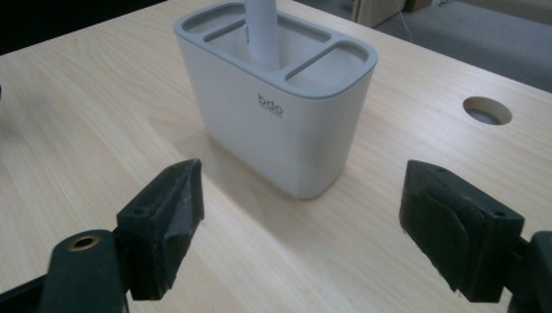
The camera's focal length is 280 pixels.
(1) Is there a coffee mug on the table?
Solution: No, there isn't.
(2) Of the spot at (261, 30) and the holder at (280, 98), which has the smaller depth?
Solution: holder
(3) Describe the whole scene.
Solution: A white container with a grey top and a pale pole stands on a light wood-grain table, with a round hole in the tabletop to its right. Two black gripper fingers reach in from the lower left and lower right. A grey floor area and a thin cable can be seen beyond the table.
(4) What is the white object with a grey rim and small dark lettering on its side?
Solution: It is a desk organizer with open compartments on top and a pole rising from it.
